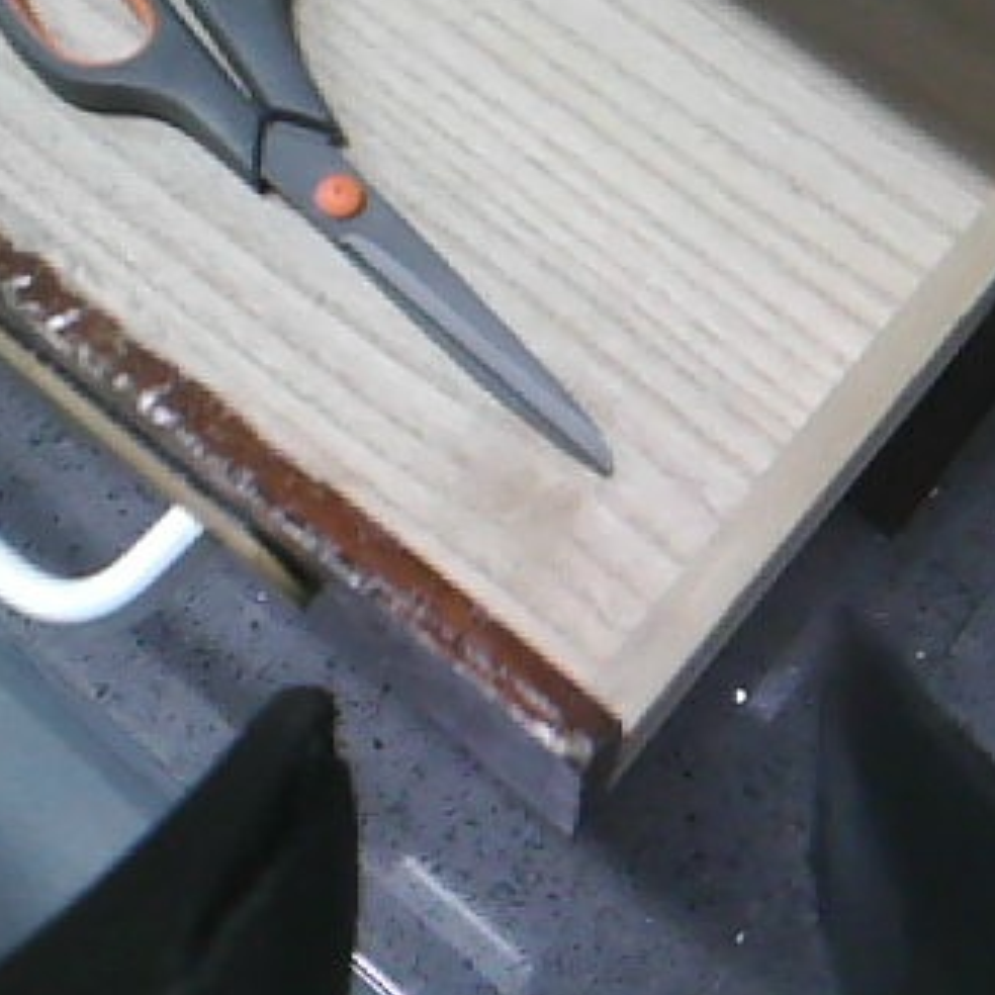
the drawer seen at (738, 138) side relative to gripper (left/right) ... right
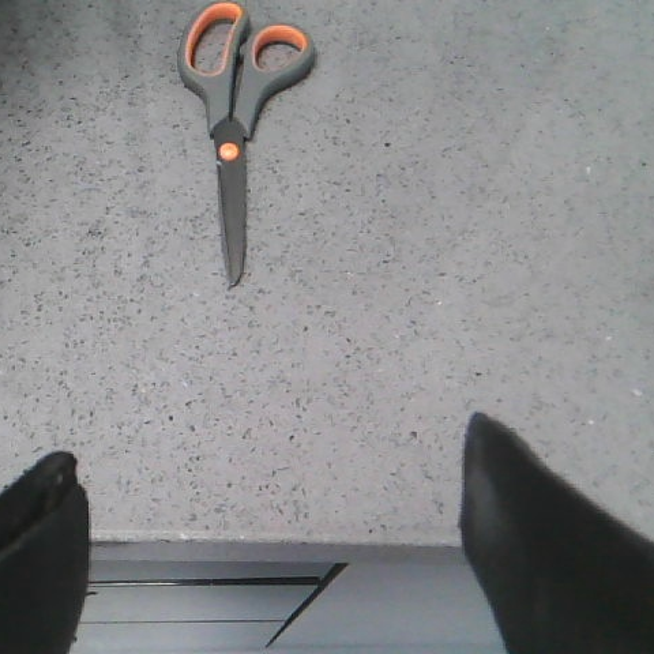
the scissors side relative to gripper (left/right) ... left
